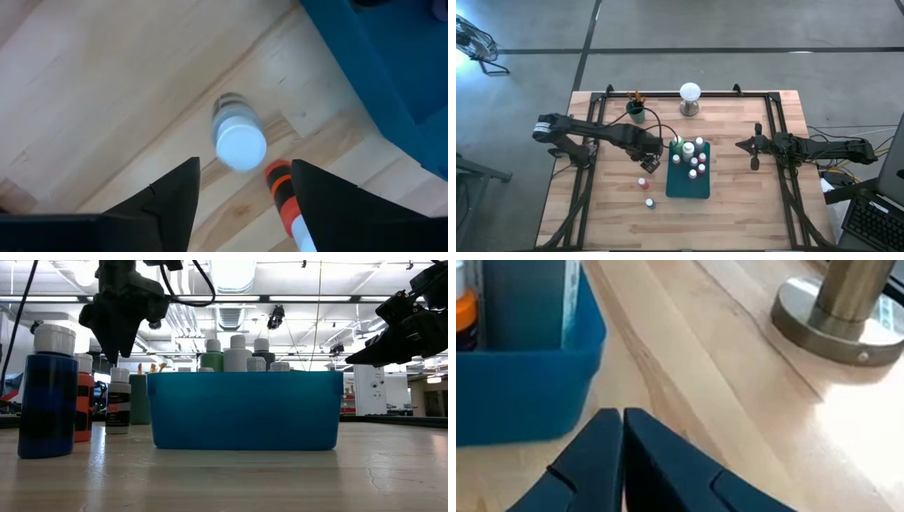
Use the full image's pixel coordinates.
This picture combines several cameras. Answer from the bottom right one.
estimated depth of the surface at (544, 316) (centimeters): 23.3
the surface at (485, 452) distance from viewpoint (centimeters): 24.7
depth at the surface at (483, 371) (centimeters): 20.9
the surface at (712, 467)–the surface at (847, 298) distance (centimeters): 32.6
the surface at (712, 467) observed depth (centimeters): 7.9
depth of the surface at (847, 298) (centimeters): 37.6
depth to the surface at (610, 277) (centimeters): 41.2
